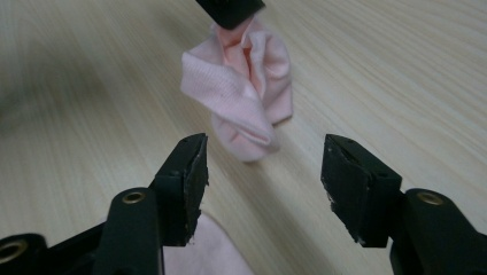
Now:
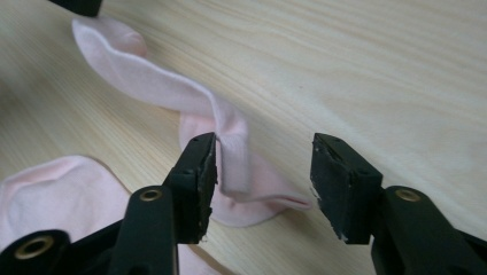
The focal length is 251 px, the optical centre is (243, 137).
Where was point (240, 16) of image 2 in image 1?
[399, 98]
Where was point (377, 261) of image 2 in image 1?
on the gripper
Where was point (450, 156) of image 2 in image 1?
out of view
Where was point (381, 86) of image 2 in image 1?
out of view
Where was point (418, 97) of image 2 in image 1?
out of view
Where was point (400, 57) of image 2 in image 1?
out of view
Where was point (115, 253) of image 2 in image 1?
on the gripper
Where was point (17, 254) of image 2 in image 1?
on the gripper
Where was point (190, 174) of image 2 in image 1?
on the gripper
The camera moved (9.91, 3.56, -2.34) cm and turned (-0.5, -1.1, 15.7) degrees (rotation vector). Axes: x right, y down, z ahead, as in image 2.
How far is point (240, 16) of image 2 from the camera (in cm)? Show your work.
Same point in image 1: (399, 98)
Lens distortion: small
With the camera's turn undone = (399, 98) rotated by (0.5, 1.1, -15.7) degrees = (389, 53)
Shift in x = 389 - 240 = 149 px
Pixels from centre = 389 - 243 = 146 px
Depth = (focal length × move right - pixels from centre × move ahead) / shift = (251 × 9.91 - 146 × (-2.34)) / 149 = (2487.41 - (-341.64)) / 149 = 2829.05 / 149 = 19.0 cm
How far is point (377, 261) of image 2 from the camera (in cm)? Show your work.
Same point in image 1: it moves with the camera, so can't triangulate
Depth ≈ 6.8 cm
